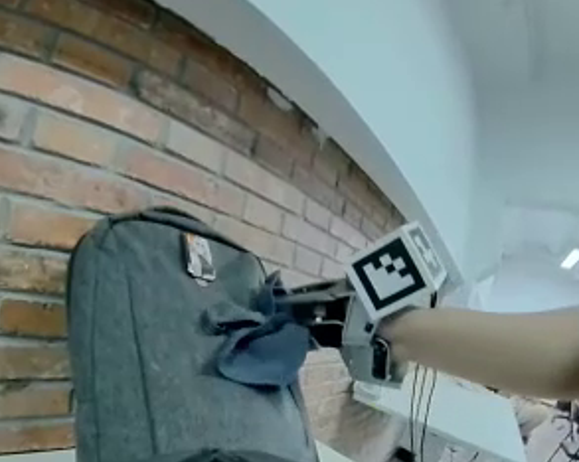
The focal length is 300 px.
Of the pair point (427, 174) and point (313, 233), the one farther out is point (427, 174).
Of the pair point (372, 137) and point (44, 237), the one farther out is point (372, 137).
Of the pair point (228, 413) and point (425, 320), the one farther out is point (425, 320).
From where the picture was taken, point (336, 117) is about 0.621m away.
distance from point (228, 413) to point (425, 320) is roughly 0.215m
